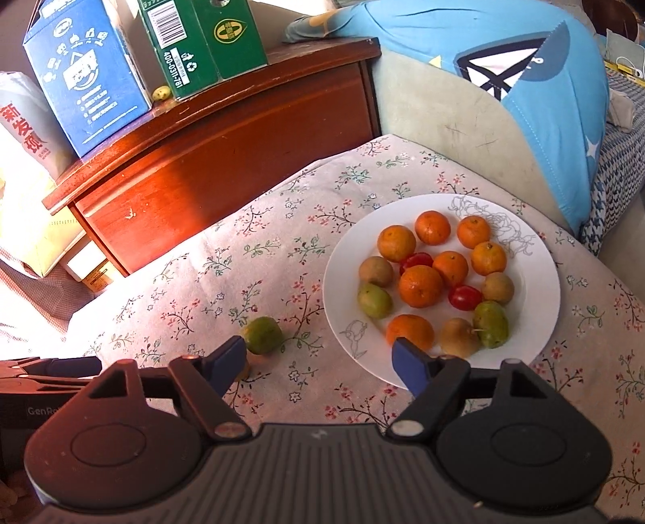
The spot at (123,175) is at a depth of 30.0 centimetres.
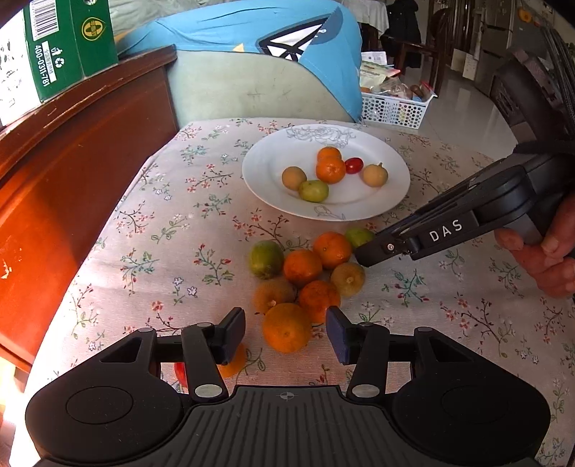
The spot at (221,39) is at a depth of 31.1 centimetres.
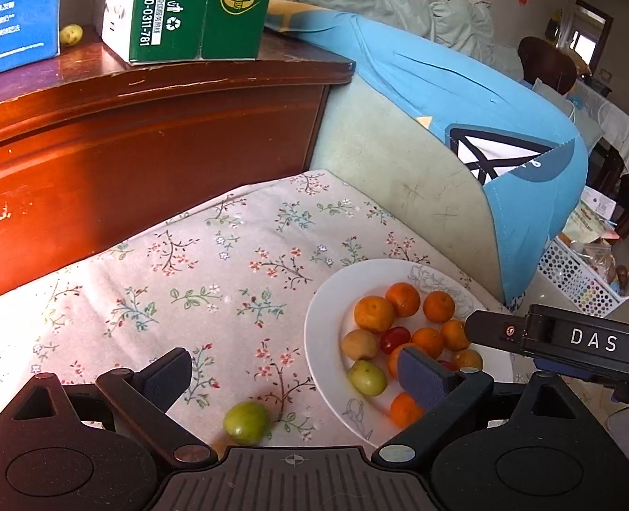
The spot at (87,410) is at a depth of 7.7 centimetres.
